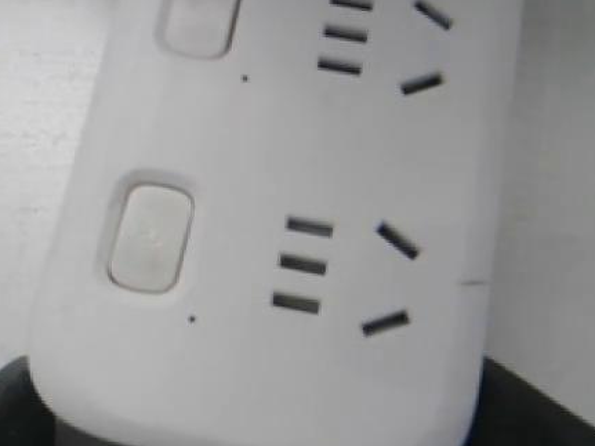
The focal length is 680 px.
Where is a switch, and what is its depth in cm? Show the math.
Location: (200, 20)
Edge pixels: (170, 5), (233, 19)
Span in pixels = √((233 - 170)² + (19 - 5)²) = 65 px
Real span ≈ 1.0 cm
Depth = focal length · real span / span in pixels = 680 · 1.0 / 65 = 10.5 cm
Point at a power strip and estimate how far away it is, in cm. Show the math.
Location: (265, 293)
Edge pixels: (72, 180), (494, 228)
Span in pixels = √((494 - 72)² + (228 - 180)²) = 425 px
Real span ≈ 6.2 cm
Depth = focal length · real span / span in pixels = 680 · 6.2 / 425 = 9.9 cm
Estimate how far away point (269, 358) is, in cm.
9.2
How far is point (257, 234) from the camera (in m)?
0.10
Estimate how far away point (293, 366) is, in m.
0.09
